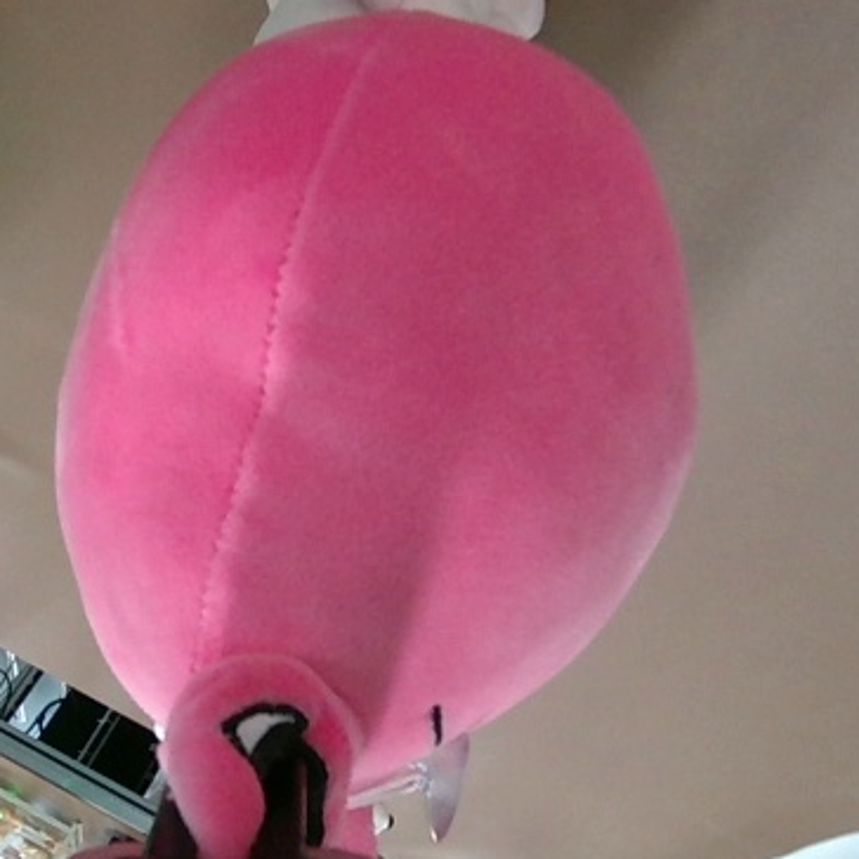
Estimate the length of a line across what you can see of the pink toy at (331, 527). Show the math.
Real span ≈ 12.5 cm
Edge pixels: (81, 585), (688, 445)
Apparent span = √((688 − 81)² + (585 − 445)²) = 623 px
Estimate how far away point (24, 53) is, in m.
0.532
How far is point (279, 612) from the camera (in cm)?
15.4
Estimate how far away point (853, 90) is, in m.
0.360
